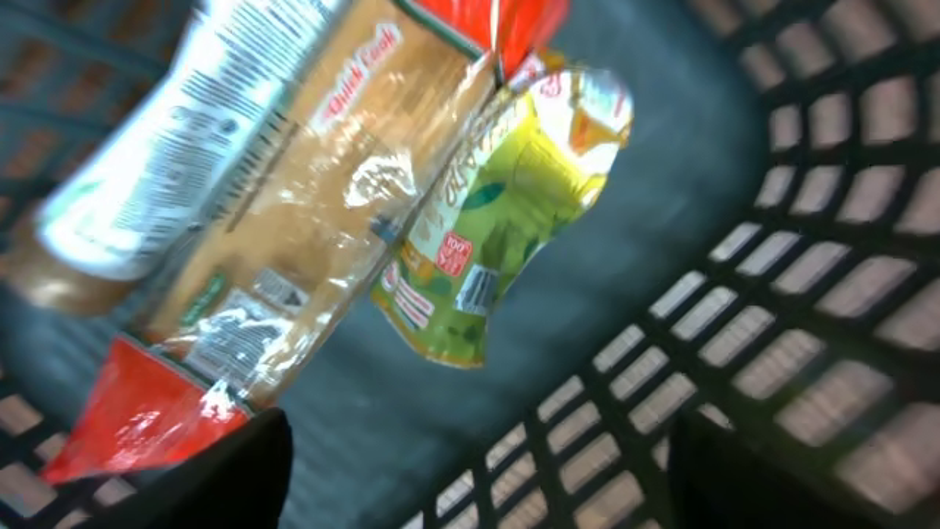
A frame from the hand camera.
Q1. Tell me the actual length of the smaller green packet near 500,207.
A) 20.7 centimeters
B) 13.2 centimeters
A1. B)

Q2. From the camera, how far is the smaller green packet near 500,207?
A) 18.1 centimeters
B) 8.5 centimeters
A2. A)

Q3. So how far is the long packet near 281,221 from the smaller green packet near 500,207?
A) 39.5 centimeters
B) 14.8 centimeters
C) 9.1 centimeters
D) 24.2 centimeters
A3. C)

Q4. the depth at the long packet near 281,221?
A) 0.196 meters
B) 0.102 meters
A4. A)

